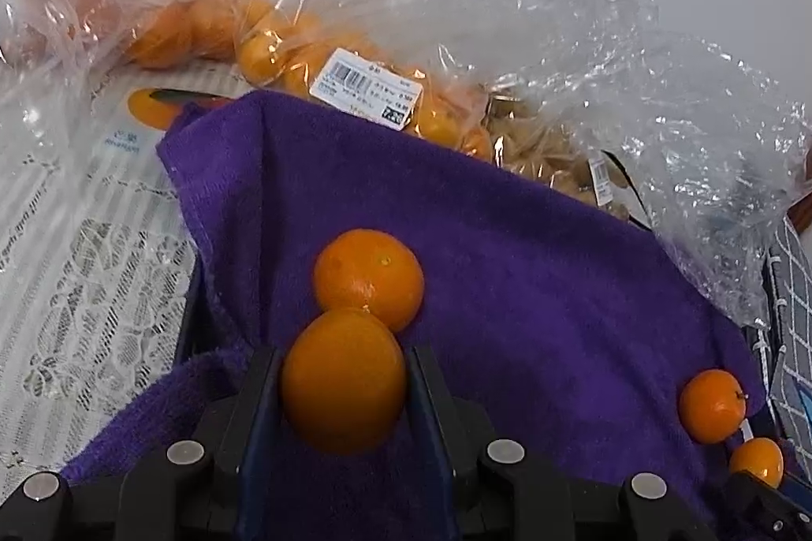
Prompt: Toward which side of the frame must the orange located at x=344, y=385 be moved to get to the purple towel located at x=558, y=317? Choose left or right.
1. left
2. right
Response: 2

Prompt: Thinking about the orange located at x=344, y=385, would the purple towel located at x=558, y=317 need to go farther away from the camera or closer to the camera to end up in the same spot?
1. farther
2. closer
Response: 2

Prompt: Do you think the orange located at x=344, y=385 is narrow enough for the gripper fingers if they open to 0.07 meters?
1. Yes
2. No
Response: 1

